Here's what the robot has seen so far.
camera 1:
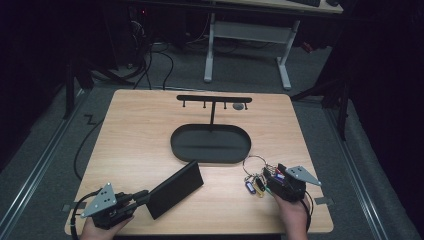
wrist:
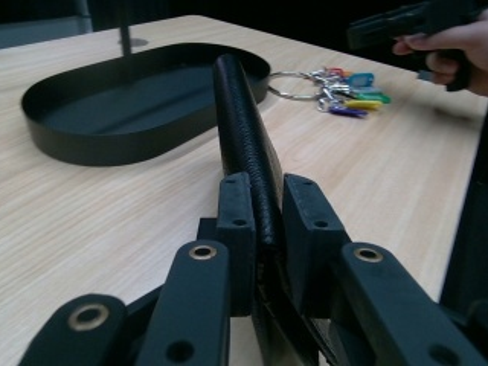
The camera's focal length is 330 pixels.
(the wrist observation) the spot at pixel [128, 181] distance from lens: 26.3 centimetres
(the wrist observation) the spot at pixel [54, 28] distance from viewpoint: 163.0 centimetres
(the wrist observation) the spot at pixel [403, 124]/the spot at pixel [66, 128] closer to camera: The spot at pixel [66, 128]
